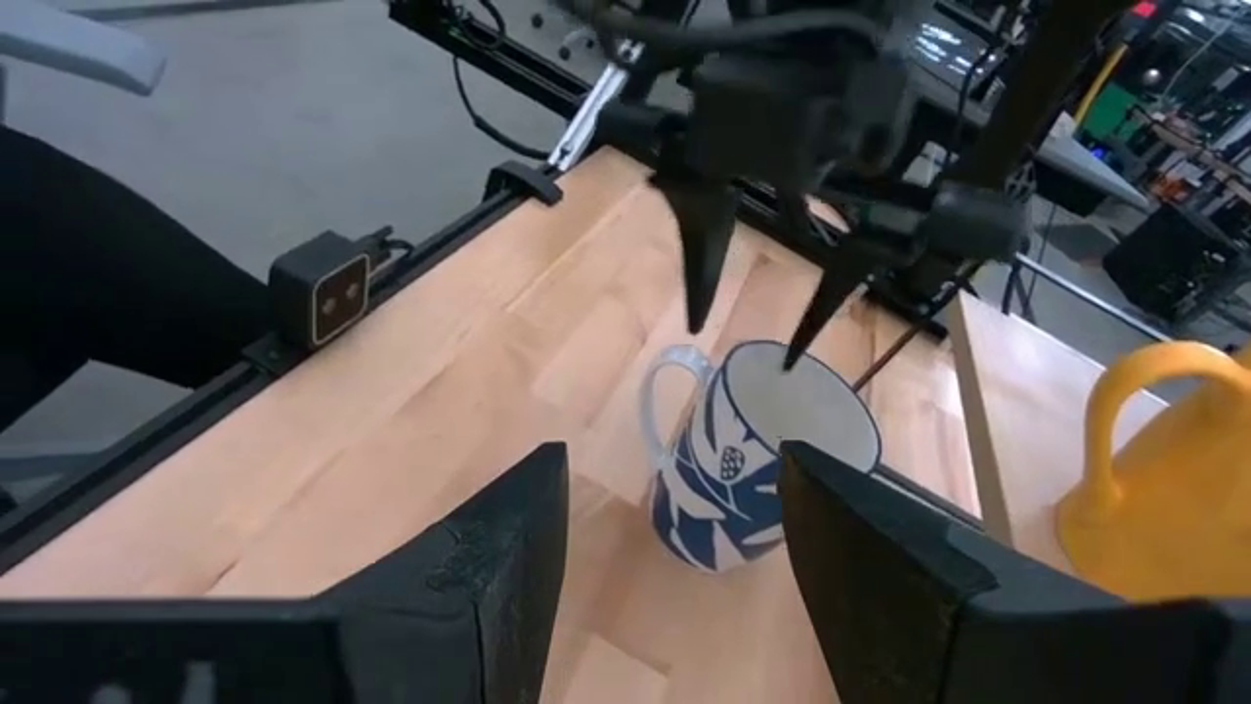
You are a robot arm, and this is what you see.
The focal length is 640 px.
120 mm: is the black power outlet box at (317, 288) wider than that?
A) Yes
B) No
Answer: B
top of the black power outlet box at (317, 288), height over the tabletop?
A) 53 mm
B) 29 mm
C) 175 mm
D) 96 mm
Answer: A
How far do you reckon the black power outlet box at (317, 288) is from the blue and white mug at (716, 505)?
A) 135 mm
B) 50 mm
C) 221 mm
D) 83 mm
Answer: C
